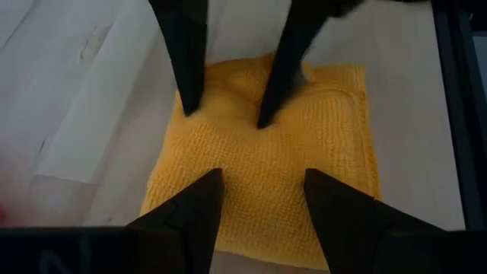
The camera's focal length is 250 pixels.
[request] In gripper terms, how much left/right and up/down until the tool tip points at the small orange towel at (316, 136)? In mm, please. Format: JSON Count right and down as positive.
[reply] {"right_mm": 24, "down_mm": -16}
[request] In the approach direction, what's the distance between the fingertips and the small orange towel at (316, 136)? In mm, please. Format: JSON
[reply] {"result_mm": 14}
